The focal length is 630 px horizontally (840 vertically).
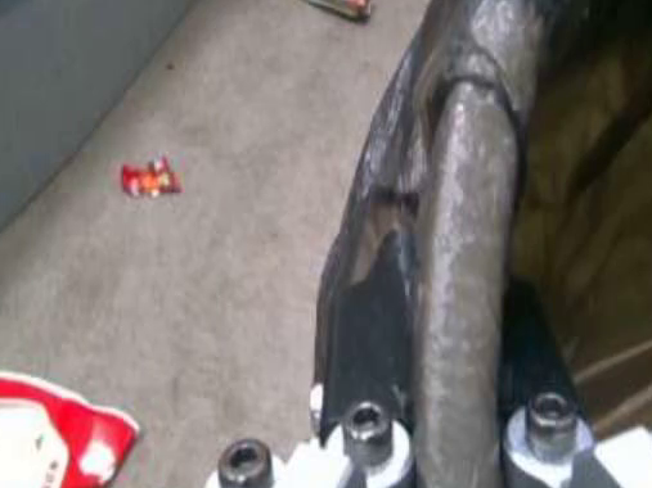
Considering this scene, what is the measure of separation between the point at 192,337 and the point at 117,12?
1.503ft

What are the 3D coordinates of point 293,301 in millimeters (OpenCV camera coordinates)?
(-35, 47, 695)

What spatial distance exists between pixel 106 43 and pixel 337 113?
0.34m

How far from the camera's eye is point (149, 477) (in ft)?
1.84

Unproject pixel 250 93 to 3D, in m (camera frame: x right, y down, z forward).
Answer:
(-0.116, -0.173, 0.975)

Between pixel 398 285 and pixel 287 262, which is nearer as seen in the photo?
pixel 398 285

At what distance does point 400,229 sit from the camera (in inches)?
5.50

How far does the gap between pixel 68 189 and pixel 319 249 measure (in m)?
0.34

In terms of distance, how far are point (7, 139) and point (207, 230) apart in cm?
25.1

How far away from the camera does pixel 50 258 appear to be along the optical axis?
29.71 inches

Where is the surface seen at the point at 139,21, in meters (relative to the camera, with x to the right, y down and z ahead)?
(-0.289, -0.259, 0.997)

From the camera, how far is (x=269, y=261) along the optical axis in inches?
28.89

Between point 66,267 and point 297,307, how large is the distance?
10.87 inches

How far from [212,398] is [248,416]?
3.9cm

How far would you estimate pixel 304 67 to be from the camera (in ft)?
3.37

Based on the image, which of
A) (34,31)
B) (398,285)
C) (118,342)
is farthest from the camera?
(34,31)

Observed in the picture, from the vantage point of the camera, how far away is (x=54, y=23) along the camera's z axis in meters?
0.82

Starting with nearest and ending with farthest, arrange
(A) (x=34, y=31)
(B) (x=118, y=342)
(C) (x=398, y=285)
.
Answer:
(C) (x=398, y=285) → (B) (x=118, y=342) → (A) (x=34, y=31)

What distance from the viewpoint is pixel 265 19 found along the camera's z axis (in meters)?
1.12

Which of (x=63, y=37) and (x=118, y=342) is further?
(x=63, y=37)

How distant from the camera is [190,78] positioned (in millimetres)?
997

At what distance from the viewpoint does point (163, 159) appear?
2.872 ft
